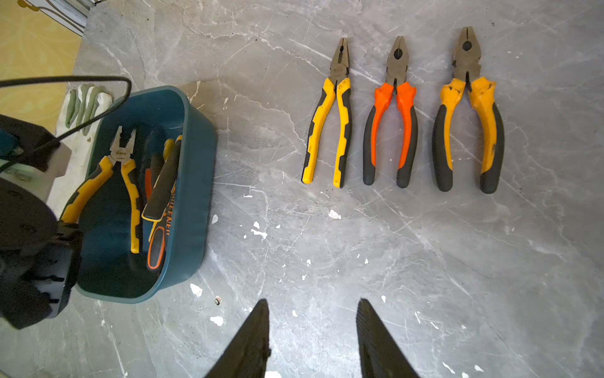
pixel <363, 239> camera distance (cm) = 23.4
greater camera distance (pixel <252, 286>, pixel <107, 144>) = pixel <107, 144>
pixel <406, 313> vs pixel <249, 67> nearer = pixel <406, 313>
